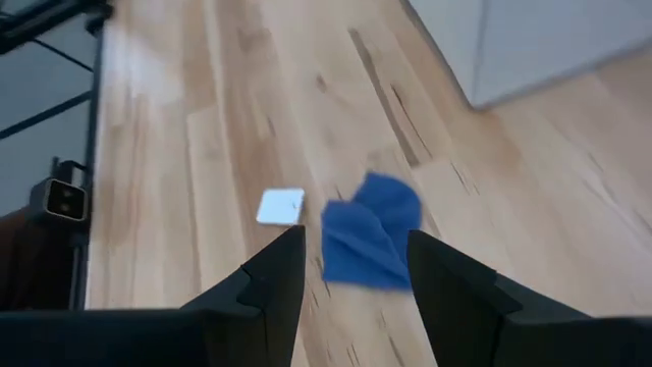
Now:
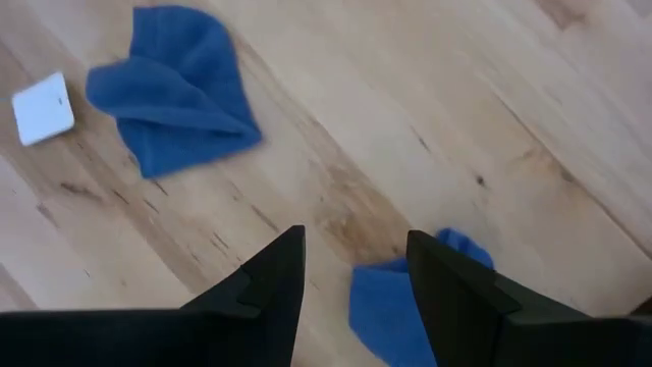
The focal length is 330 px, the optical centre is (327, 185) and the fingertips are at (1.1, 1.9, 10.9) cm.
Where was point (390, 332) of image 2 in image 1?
out of view
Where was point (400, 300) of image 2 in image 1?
out of view
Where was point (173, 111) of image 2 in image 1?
[365, 244]
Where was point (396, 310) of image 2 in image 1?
out of view
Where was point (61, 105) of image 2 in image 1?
[294, 209]
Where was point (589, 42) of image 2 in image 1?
out of view
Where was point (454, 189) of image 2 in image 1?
out of view
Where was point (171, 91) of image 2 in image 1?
[370, 231]
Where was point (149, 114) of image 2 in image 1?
[349, 240]
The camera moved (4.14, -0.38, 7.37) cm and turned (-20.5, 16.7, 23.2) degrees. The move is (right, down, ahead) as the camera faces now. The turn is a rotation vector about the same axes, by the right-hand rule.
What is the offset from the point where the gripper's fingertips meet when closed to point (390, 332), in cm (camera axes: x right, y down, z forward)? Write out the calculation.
In image 1: out of view, so can't triangulate
Depth ≈ 18.9 cm
Right of the camera = (x - centre x) * depth / focal length = (390 - 327) * 18.9 / 330 = 3.6 cm
Down from the camera = (y - centre y) * depth / focal length = (332 - 185) * 18.9 / 330 = 8.4 cm
From the fingertips = (right, down, depth) - fingertips = (3.6, 8.4, 18.9) - (1.1, 1.9, 10.9) = (2.5, 6.5, 8.0) cm
Would the fingertips close on that exact spot? no
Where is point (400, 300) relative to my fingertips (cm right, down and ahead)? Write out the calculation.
In image 1: out of view, so can't triangulate
Depth ≈ 18.6 cm
Right of the camera = (x - centre x) * depth / focal length = (400 - 327) * 18.6 / 330 = 4.1 cm
Down from the camera = (y - centre y) * depth / focal length = (300 - 185) * 18.6 / 330 = 6.5 cm
From the fingertips = (right, down, depth) - fingertips = (4.1, 6.5, 18.6) - (1.1, 1.9, 10.9) = (3.0, 4.6, 7.7) cm
Would the fingertips close on that exact spot? no
